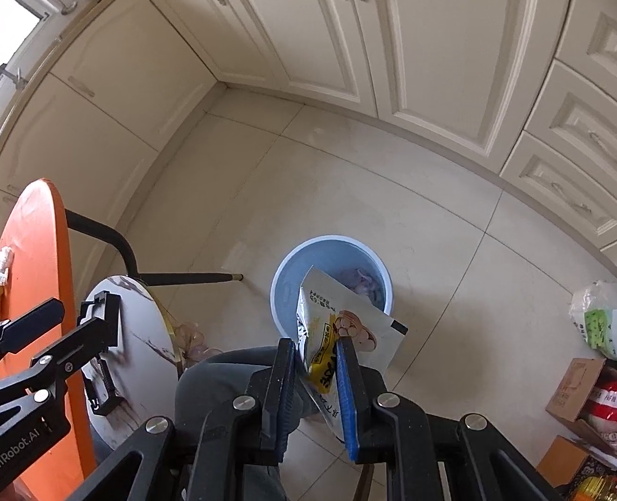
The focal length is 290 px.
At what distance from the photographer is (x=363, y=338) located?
12.0 cm

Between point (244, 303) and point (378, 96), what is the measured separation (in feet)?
2.389

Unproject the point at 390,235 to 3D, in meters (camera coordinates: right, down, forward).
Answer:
(0.232, -0.045, 0.791)

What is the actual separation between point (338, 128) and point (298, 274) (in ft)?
1.898

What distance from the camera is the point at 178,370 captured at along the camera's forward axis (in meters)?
0.376

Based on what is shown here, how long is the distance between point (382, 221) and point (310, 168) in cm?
30.1

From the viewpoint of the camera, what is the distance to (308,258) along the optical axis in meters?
0.621

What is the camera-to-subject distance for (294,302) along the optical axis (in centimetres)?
64.8

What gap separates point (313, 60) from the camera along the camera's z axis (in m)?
0.700

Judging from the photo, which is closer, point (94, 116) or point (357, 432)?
point (357, 432)

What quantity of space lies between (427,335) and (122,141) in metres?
1.256

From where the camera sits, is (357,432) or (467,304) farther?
(467,304)

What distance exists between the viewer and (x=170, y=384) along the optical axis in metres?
0.371

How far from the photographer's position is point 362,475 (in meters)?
0.564

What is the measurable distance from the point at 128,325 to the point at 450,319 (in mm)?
745

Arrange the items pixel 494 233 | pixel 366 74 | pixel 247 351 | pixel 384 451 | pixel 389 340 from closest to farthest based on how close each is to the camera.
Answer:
pixel 384 451, pixel 389 340, pixel 247 351, pixel 366 74, pixel 494 233

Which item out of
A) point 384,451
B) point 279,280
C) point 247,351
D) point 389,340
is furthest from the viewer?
point 279,280

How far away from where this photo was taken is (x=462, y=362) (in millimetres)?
642

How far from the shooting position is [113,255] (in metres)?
1.109

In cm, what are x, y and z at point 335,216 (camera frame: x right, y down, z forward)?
(8.1, -10.1, 85.3)

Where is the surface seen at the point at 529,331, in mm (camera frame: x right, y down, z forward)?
(613, 212, 601)

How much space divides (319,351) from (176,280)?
1.929ft
